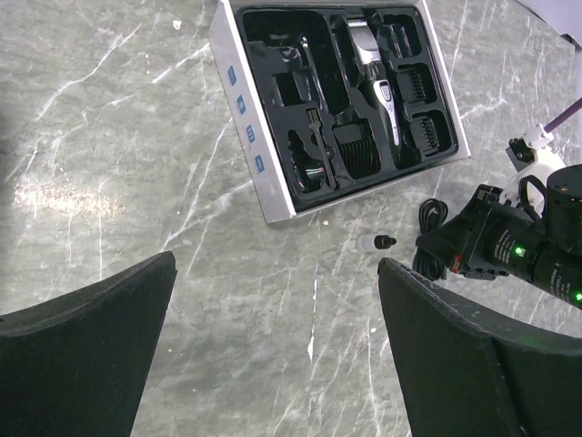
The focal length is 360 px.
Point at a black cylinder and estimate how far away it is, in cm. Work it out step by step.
Position in the image: (562, 218)
Edges: (562, 169), (562, 249)
Size in pixels = 249 - 169 = 80 px
True size ~ 6.4 cm
Distance from the camera = focal length * true size / size in pixels = 360 * 6.4 / 80 = 28.8 cm
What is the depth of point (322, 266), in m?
0.403
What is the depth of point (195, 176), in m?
0.348
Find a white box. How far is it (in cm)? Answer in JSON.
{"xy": [225, 40], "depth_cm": 33.1}
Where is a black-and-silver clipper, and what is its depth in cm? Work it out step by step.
Position in the image: (376, 90)
Edges: (353, 20), (394, 145)
Size in pixels = sqrt((394 - 353)**2 + (145 - 20)**2) = 132 px
True size ~ 14.9 cm
Distance from the camera = focal length * true size / size in pixels = 360 * 14.9 / 132 = 40.6 cm
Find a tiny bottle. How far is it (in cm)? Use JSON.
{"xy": [370, 241], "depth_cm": 43.3}
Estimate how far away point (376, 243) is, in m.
0.400
